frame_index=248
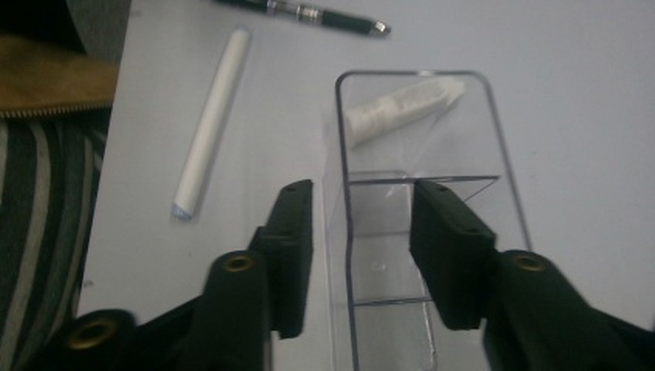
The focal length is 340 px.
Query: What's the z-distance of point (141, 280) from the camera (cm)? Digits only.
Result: 19.1
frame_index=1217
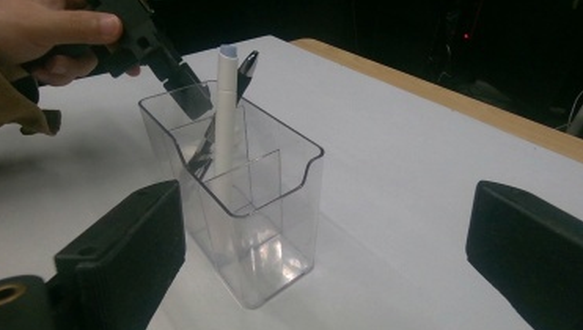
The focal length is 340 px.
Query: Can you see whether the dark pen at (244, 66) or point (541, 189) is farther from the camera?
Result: point (541, 189)
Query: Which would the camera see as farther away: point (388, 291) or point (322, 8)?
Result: point (322, 8)
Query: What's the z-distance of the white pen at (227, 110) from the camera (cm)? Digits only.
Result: 22.0
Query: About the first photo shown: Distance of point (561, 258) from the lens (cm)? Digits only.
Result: 21.7
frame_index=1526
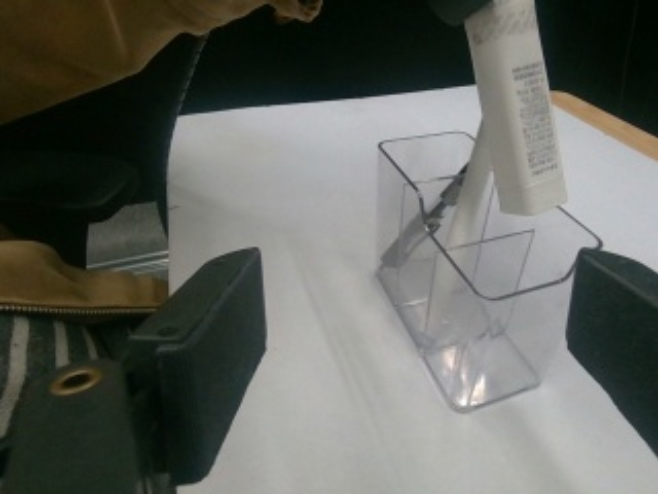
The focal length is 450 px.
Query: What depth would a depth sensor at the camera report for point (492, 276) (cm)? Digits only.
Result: 23.7
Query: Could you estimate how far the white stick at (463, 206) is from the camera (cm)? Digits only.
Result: 24.0
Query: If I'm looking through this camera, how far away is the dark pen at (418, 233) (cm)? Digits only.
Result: 23.0
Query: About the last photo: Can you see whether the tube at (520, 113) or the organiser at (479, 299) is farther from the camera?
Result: organiser
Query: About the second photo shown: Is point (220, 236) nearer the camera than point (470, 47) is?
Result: yes
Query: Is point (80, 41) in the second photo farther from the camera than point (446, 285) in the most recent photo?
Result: yes
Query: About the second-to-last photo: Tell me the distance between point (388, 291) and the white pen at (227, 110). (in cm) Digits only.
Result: 16.3
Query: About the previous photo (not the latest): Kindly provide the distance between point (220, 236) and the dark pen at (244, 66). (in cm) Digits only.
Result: 10.9
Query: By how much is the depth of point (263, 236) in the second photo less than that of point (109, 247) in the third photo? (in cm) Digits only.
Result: 124.4
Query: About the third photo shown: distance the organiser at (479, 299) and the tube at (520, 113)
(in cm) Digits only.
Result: 7.5
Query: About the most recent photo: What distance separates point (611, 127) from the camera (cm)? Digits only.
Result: 57.0
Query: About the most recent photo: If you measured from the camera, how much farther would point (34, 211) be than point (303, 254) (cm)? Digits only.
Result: 6.1
